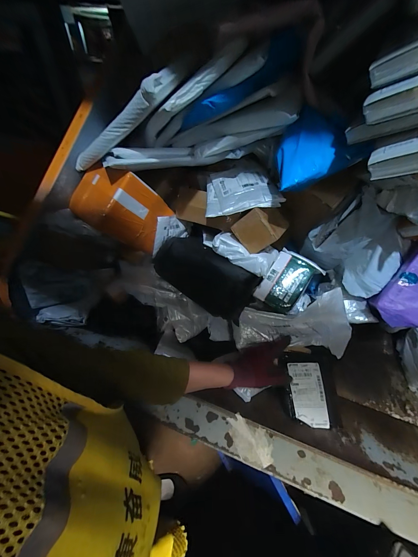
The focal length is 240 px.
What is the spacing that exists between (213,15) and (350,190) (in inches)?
19.39

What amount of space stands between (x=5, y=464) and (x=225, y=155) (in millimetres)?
624

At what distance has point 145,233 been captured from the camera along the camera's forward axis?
26.12 inches

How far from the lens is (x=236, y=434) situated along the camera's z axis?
1.512ft

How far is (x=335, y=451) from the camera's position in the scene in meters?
0.455

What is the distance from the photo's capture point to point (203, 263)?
58.7 centimetres

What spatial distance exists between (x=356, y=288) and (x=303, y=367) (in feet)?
0.838

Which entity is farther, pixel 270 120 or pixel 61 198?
pixel 61 198

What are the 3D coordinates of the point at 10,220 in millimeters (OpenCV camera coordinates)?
(-1028, -300, 1253)

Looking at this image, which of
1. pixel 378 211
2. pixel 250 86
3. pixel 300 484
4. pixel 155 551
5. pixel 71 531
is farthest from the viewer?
pixel 378 211

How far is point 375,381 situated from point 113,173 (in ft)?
2.766

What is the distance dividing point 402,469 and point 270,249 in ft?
1.684

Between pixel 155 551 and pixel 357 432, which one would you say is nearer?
pixel 155 551

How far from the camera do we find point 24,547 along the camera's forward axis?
0.545 feet

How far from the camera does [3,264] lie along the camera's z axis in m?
0.542

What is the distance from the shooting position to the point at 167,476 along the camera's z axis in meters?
1.024

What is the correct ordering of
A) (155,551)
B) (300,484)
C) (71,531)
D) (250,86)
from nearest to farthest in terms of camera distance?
(71,531) → (155,551) → (300,484) → (250,86)

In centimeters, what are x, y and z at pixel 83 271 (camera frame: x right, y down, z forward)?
(-32.4, -1.8, 62.2)

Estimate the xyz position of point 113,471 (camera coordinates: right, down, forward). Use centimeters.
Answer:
(-9.6, 19.5, 24.4)

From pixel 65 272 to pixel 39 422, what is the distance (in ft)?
1.508

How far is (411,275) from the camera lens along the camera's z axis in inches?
22.25

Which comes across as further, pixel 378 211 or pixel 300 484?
pixel 378 211

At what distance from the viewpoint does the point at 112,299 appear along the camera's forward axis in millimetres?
662
